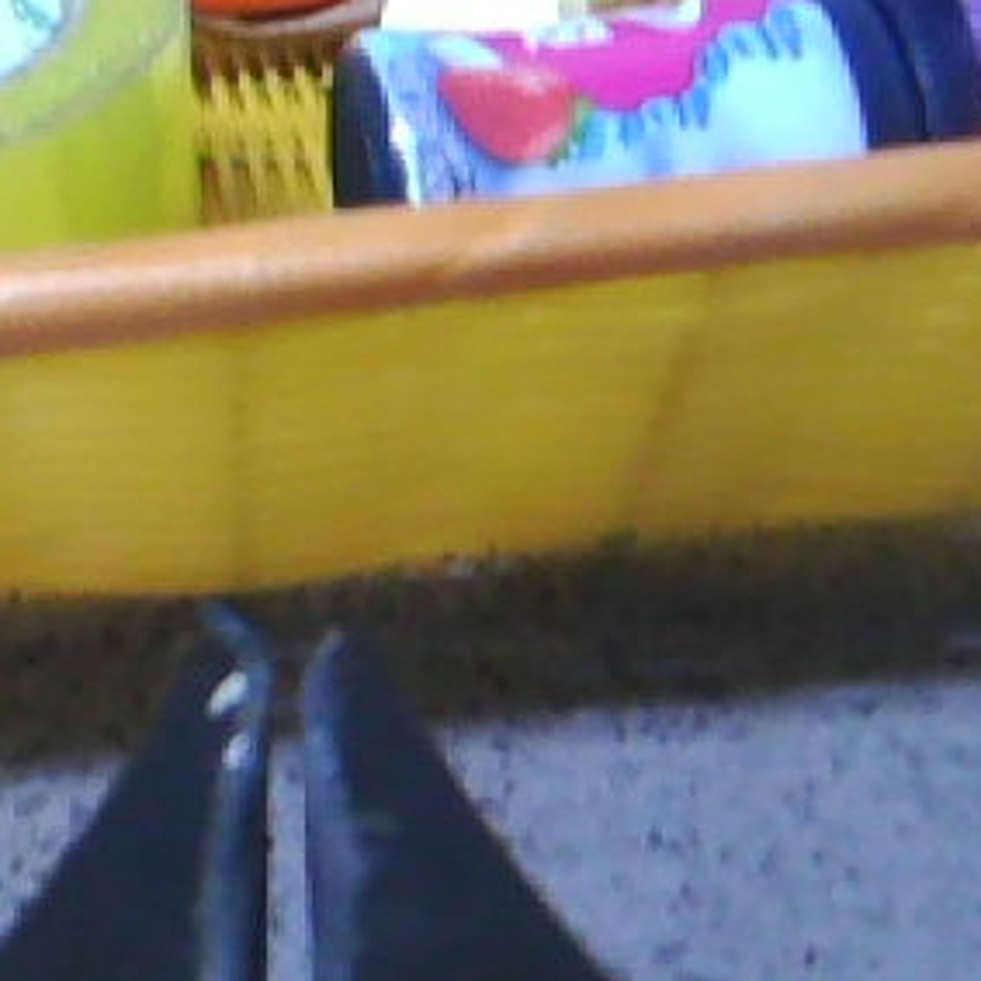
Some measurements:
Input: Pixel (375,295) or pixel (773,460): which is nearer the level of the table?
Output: pixel (773,460)
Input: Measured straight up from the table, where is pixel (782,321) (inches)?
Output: 2.3 inches
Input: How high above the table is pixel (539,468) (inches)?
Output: 1.3 inches
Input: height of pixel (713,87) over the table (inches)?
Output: 2.0 inches
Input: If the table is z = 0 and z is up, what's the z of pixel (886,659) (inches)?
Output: 0.0 inches
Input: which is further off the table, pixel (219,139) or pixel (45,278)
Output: pixel (45,278)
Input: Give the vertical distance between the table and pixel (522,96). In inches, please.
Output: 2.1 inches
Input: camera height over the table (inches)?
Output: 5.9 inches
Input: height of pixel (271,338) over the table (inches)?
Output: 2.5 inches
